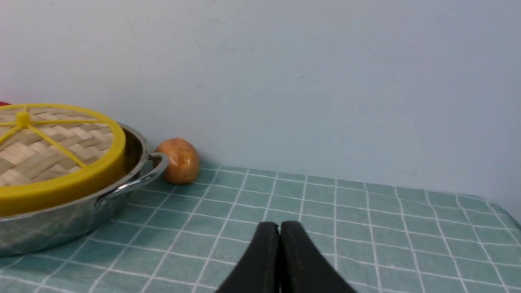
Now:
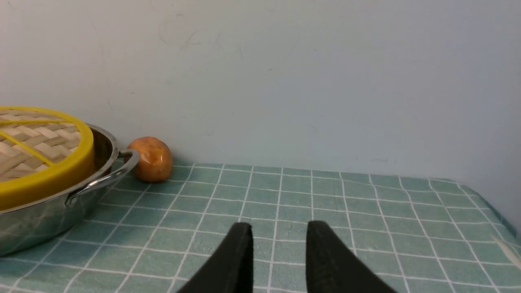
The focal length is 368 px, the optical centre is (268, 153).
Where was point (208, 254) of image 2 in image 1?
[230, 261]
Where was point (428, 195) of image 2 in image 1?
[455, 212]
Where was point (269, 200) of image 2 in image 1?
[292, 209]
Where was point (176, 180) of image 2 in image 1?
[201, 183]
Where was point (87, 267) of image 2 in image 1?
[112, 268]
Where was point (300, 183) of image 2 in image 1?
[323, 192]
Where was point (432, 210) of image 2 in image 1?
[459, 228]
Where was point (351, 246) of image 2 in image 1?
[373, 262]
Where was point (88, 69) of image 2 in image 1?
[121, 71]
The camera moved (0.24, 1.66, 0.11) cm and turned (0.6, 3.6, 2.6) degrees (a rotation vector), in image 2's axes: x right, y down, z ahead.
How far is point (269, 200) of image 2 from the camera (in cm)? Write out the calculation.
Same point in image 1: (292, 209)
Lens distortion: small
Corrected for the turn = (292, 209) rotated by (-0.6, -3.6, -2.6) degrees = (271, 212)
Shift in y = 212 − 200 = 12 px
Pixels from centre = 212 − 153 = 59 px
Depth = (focal length × move down − pixels from centre × move ahead) ÷ shift = (368 × 1.66 − 59 × 0.11) ÷ 12 = (610.88 − 6.49) ÷ 12 = 604.39 ÷ 12 = 50.4 cm
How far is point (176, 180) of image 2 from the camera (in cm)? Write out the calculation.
Same point in image 1: (201, 183)
Lens distortion: small
Corrected for the turn = (201, 183) rotated by (-0.6, -3.6, -2.6) degrees = (178, 191)
Shift in y = 191 − 180 = 11 px
Pixels from centre = 191 − 153 = 38 px
Depth = (focal length × move down − pixels from centre × move ahead) ÷ shift = (368 × 1.66 − 38 × 0.11) ÷ 11 = (610.88 − 4.18) ÷ 11 = 606.7 ÷ 11 = 55.2 cm
